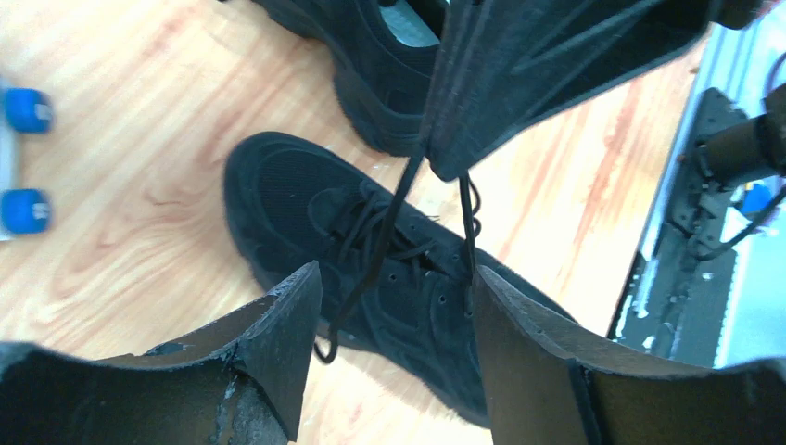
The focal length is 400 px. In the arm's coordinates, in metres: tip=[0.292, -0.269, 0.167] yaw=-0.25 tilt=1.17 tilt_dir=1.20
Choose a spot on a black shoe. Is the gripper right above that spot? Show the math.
Black shoe: pixel (307, 206)
Where the gripper would land: (357, 293)
Error right in the picture ≈ -0.030 m
Error up in the picture ≈ 0.049 m
Picture right, in the arm's axes = (cos(yaw), sin(yaw)) = (cos(-0.25), sin(-0.25)) = (0.969, -0.247)
Picture up, in the arm's axes = (-sin(yaw), cos(yaw)) = (0.247, 0.969)
Move = error right × picture right + error up × picture up = -0.030 × (0.969, -0.247) + 0.049 × (0.247, 0.969) = (-0.017, 0.055) m
Target = tip + move = (0.292, -0.269) + (-0.017, 0.055) = (0.275, -0.214) m
Distance to move = √((-0.017)² + 0.055²) = 0.058 m
Lined up (within 0.02 m)? 0.058 ≥ 0.02, so no
